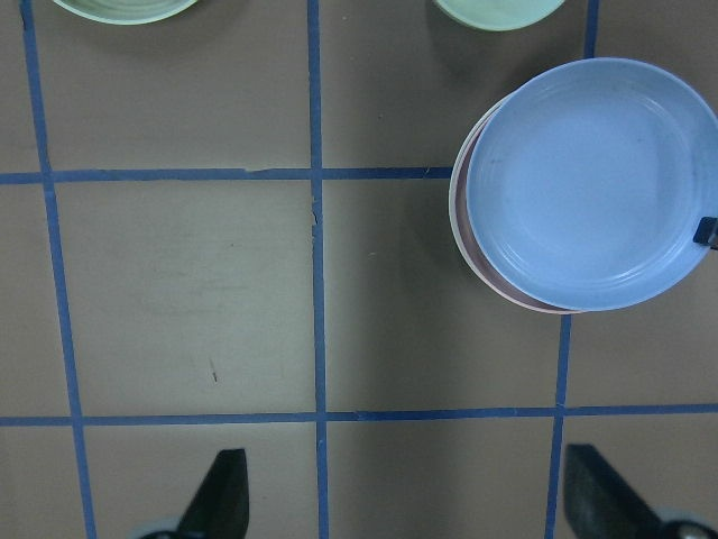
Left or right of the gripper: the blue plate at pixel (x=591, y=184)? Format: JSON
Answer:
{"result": "right"}
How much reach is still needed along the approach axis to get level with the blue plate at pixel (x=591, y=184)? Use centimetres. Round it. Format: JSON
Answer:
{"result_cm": 29}
